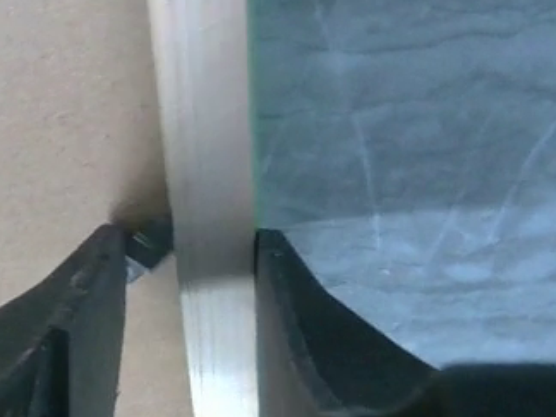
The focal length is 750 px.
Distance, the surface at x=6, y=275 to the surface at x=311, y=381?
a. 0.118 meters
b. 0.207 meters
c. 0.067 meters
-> a
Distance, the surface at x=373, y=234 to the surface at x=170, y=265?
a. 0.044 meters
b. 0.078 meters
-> a
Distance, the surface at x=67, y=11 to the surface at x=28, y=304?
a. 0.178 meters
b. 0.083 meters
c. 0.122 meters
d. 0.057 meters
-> d
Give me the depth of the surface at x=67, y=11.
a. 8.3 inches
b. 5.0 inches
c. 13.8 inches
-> b
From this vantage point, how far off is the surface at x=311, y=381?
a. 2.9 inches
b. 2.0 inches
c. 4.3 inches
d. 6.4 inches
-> a
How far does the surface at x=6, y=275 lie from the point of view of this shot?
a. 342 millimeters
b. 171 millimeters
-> b
